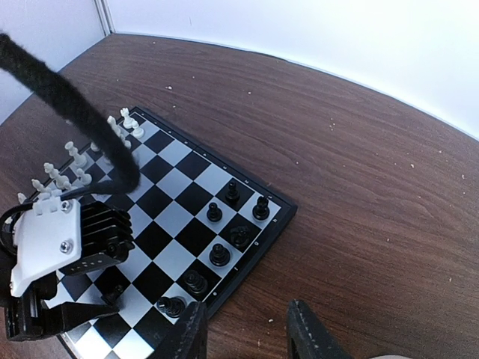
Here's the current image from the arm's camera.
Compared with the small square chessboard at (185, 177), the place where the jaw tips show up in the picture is lower.
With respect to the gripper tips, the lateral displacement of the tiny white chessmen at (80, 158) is 22 cm left.
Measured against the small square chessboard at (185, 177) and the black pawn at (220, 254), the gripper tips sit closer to the black pawn.
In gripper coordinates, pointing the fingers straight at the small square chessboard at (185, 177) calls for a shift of 7 cm left and 3 cm down.
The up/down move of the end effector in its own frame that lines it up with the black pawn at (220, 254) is 7 cm down.
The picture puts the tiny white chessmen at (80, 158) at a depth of 29 cm.
